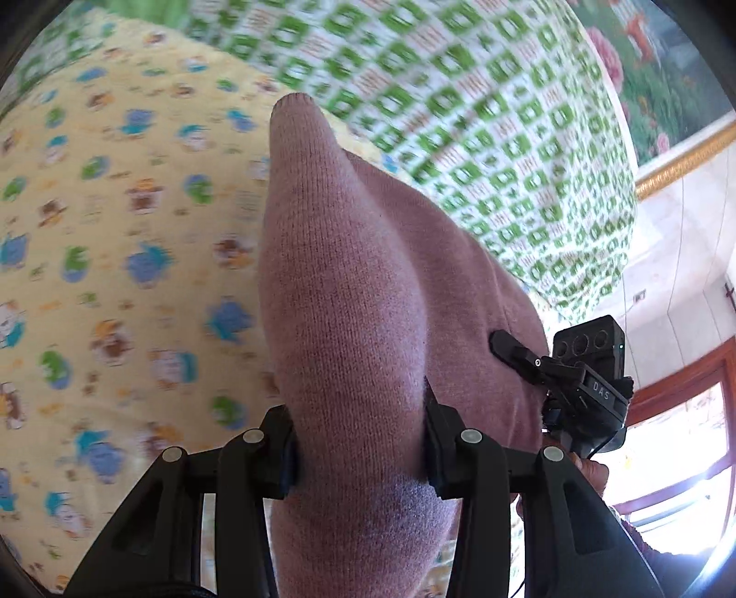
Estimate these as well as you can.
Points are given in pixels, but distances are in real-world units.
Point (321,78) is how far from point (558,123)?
Roughly 33.9cm.
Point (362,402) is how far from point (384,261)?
Roughly 5.2cm.
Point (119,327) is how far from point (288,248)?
Roughly 14.4cm.
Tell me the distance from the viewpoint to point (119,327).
It's roughly 13.7cm from the lens.
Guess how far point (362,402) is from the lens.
It's about 8.2cm away.
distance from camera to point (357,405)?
About 8.2cm.
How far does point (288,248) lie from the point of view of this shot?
9.7cm.
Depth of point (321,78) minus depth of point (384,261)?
Just about 15.8cm.
